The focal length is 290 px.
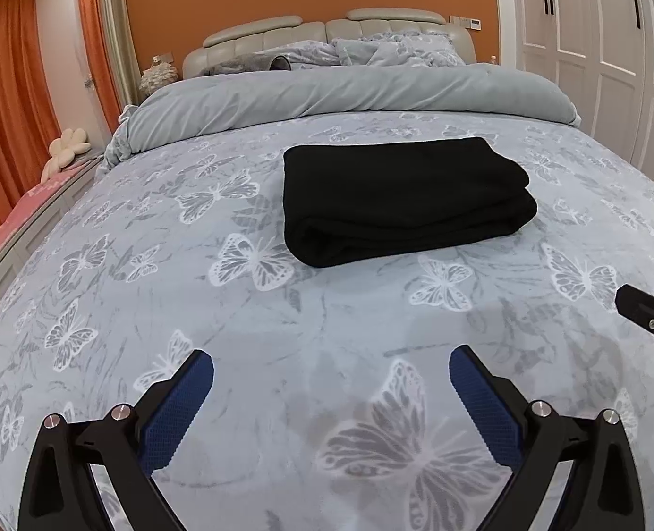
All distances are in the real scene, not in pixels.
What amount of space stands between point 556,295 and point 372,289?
0.189 meters

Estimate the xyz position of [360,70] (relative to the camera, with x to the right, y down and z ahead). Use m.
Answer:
(0.105, -0.619, 0.770)

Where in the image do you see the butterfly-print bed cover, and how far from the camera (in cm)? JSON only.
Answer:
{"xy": [284, 326], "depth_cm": 24.2}

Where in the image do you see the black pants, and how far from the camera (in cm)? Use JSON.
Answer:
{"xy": [402, 198], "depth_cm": 27.8}

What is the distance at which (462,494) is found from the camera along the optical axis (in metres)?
0.122

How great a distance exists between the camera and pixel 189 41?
1.441 metres

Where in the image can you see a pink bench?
(10, 222)

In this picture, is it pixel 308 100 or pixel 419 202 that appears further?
pixel 308 100

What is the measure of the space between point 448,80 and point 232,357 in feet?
3.021

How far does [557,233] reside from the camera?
0.283 meters

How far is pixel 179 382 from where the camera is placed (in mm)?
79

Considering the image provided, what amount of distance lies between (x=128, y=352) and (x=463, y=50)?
2.048 meters

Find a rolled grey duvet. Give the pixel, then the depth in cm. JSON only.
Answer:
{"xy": [355, 95], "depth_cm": 75.7}

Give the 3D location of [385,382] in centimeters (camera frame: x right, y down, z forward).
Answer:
(4.1, 8.4, 19.3)

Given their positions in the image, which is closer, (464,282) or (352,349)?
(352,349)

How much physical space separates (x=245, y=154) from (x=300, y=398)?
56.1cm

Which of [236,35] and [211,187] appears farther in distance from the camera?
[236,35]

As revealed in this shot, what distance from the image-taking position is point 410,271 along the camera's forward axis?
27.1 centimetres

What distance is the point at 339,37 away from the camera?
1317 millimetres

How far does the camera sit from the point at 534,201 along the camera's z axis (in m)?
0.269

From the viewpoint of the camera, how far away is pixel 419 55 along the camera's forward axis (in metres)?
1.021
